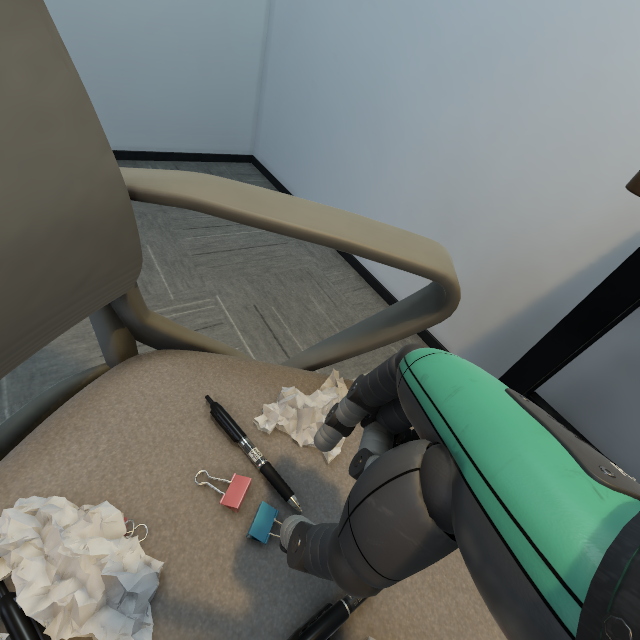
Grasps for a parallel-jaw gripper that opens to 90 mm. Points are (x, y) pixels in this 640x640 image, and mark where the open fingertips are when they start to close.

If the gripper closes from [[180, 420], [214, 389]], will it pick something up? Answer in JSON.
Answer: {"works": false, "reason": "off_balance"}

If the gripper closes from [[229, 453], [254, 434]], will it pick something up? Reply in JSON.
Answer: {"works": true}

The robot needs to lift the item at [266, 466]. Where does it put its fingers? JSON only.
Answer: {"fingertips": [[240, 463], [259, 438]]}

